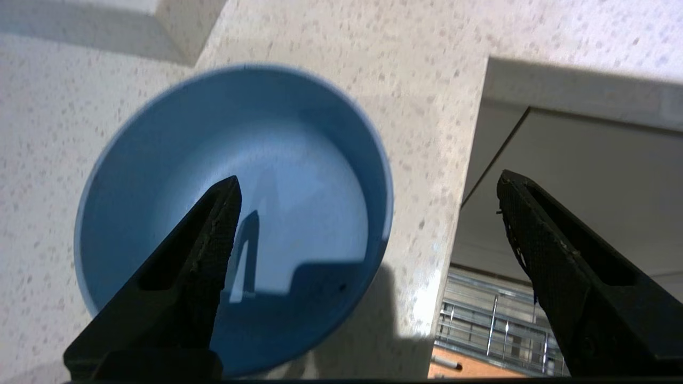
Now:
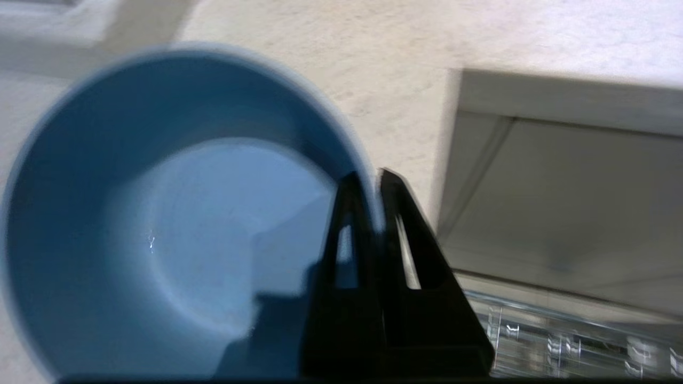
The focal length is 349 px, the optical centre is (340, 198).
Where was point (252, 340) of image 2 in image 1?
[294, 293]
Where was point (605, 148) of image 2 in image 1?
[612, 142]
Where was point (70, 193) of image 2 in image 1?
[134, 152]
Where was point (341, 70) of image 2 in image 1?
[375, 54]
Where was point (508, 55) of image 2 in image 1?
[532, 48]
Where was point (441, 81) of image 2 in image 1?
[469, 68]
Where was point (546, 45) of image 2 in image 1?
[568, 39]
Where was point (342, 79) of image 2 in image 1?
[376, 62]
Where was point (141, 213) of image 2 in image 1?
[193, 175]
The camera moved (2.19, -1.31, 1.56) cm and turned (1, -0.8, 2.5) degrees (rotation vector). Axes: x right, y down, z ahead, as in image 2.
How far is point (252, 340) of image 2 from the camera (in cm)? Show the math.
Match in image 1: (294, 293)
Lens distortion: small
With the camera's turn undone = (294, 293) rotated by (-1, 0.8, -2.5) degrees = (303, 301)
Shift in x = 303 - 252 = 51 px
Pixels from centre = 303 - 340 = -37 px
Depth = (focal length * move right - pixels from centre * move ahead) / shift = (349 * 2.19 - (-37) * 1.56) / 51 = (764.31 - (-57.72)) / 51 = 822.03 / 51 = 16.1 cm
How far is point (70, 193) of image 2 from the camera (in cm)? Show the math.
Match in image 1: (134, 152)
Lens distortion: small
With the camera's turn undone = (134, 152) rotated by (-1, 0.8, -2.5) degrees = (139, 167)
Shift in x = 139 - 70 = 69 px
Pixels from centre = 139 - 340 = -201 px
Depth = (focal length * move right - pixels from centre * move ahead) / shift = (349 * 2.19 - (-201) * 1.56) / 69 = (764.31 - (-313.56)) / 69 = 1077.87 / 69 = 15.6 cm
